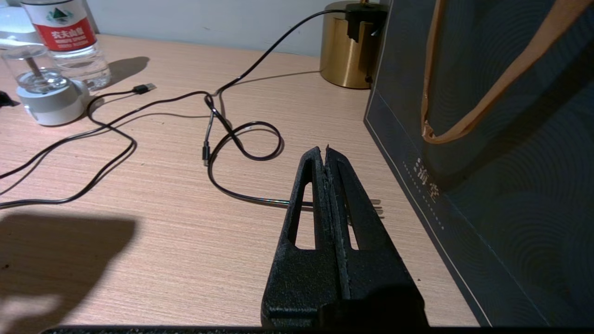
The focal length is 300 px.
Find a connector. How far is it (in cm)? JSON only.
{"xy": [143, 88], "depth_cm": 45.3}
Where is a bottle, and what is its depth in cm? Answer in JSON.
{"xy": [58, 17], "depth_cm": 38.1}
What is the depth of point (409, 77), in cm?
28.0
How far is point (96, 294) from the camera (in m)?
0.232
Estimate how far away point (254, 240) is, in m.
0.273
